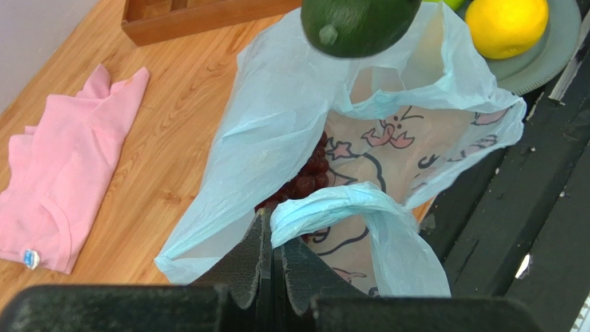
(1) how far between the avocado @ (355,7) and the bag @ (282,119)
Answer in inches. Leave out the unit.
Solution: 4.2
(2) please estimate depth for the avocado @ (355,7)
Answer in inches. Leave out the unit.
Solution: 6.1
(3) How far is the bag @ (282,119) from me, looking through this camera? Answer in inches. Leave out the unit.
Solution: 9.9
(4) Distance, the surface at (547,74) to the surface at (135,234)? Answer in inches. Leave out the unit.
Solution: 20.9
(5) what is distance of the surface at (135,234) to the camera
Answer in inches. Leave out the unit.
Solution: 19.1
